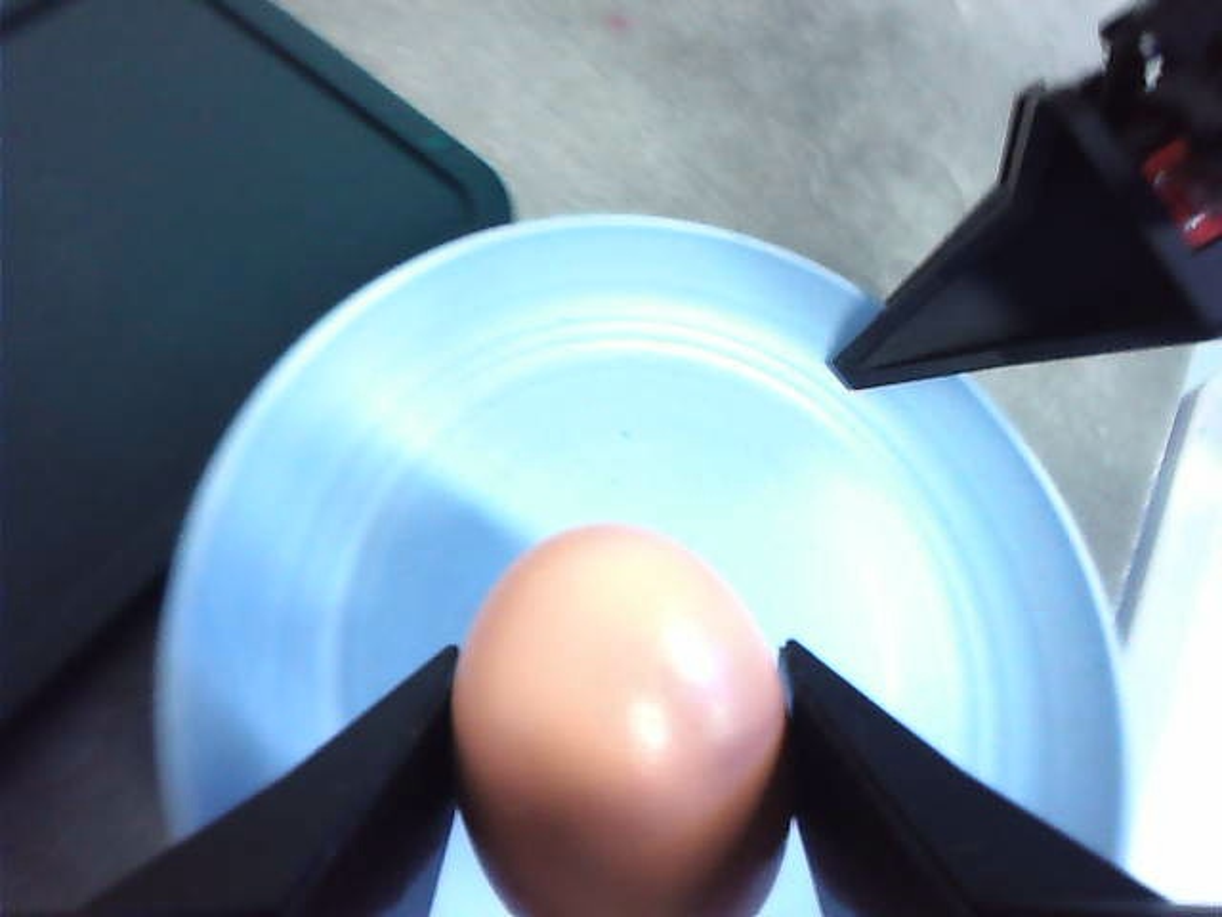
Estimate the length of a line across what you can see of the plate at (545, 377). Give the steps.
Physical size: about 18.9 cm
Edges: (188, 520), (1080, 541)
Size in pixels = sqrt((1080 - 188)^2 + (541 - 520)^2) = 892 px
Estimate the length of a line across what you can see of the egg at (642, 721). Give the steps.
Physical size: about 3.9 cm
Edges: (453, 721), (785, 721)
Size in pixels = 785 - 453 = 332 px
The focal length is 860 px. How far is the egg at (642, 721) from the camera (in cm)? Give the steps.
Depth = focal length * physical size / size in pixels = 860 * 3.9 / 332 = 10.1 cm
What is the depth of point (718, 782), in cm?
9.3
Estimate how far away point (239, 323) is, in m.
0.234
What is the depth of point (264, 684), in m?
0.171
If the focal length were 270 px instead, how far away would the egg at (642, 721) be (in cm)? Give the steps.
Depth = focal length * physical size / size in pixels = 270 * 3.9 / 332 = 3.2 cm
